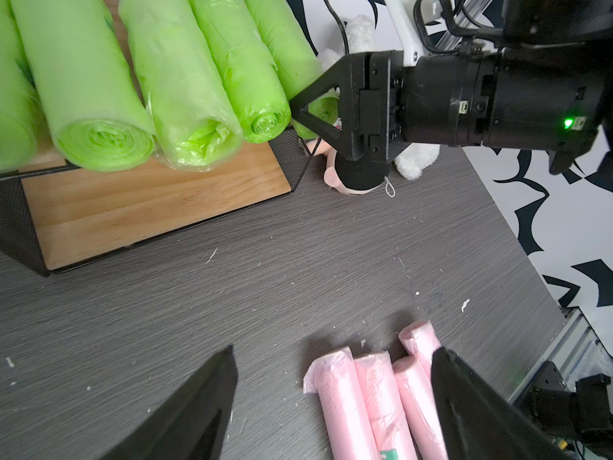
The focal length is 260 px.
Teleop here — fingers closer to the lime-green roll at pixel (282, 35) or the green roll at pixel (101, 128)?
the green roll
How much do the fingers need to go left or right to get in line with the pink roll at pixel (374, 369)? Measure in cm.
5.6 centimetres right
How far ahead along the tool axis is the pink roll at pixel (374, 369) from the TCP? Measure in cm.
roughly 14.6 centimetres
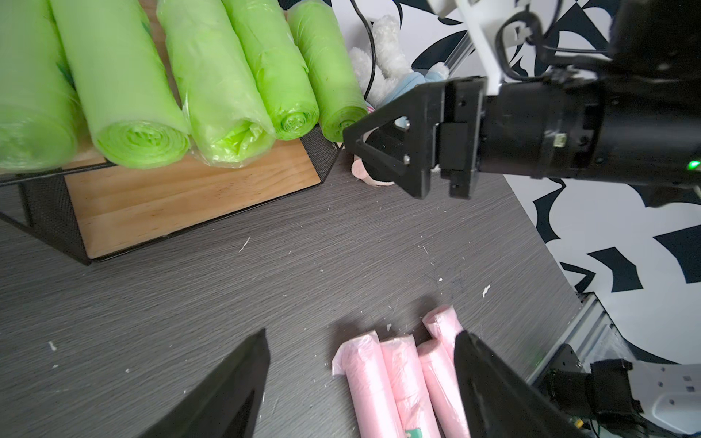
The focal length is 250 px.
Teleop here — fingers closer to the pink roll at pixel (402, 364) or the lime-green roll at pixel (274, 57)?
the lime-green roll
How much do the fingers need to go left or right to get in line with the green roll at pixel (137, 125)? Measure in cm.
12.8 centimetres left
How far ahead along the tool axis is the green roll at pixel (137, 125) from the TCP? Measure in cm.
roughly 8.6 centimetres
